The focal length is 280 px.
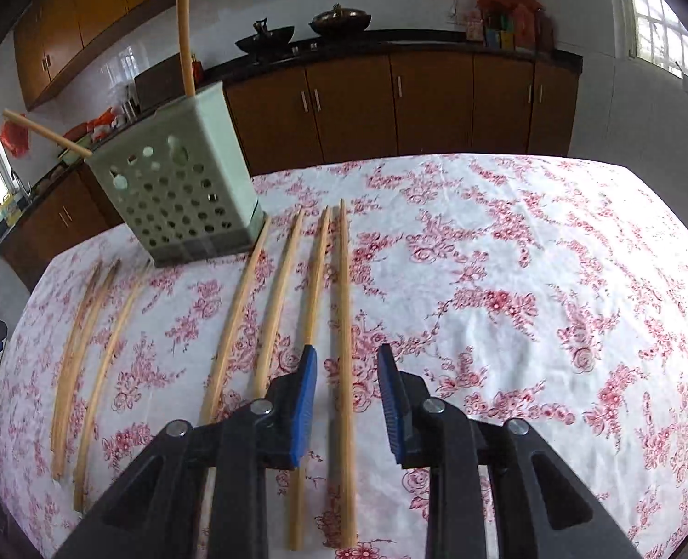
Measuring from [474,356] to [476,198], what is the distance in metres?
0.174

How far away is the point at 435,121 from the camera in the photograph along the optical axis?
1192mm

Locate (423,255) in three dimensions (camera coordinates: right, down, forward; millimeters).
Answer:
(60, -19, 209)

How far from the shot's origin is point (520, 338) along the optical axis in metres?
0.148

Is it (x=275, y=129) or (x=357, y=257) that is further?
(x=275, y=129)

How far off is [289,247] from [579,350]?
23.0cm

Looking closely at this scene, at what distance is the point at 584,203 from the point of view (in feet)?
0.770

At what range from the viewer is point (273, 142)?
1.233 m

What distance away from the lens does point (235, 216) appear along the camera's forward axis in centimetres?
21.8

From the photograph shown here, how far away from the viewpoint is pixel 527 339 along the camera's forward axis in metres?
0.146

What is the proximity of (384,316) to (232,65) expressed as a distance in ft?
6.182

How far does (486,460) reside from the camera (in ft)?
0.202

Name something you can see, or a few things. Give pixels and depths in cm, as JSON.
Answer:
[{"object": "pale green perforated utensil holder", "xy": [183, 191], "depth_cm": 19.2}]

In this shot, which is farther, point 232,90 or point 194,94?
point 232,90

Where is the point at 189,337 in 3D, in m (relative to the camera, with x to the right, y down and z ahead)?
(-0.115, 0.043, 0.186)

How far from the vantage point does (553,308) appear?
156 mm

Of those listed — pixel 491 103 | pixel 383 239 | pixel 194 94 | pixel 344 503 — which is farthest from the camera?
pixel 491 103
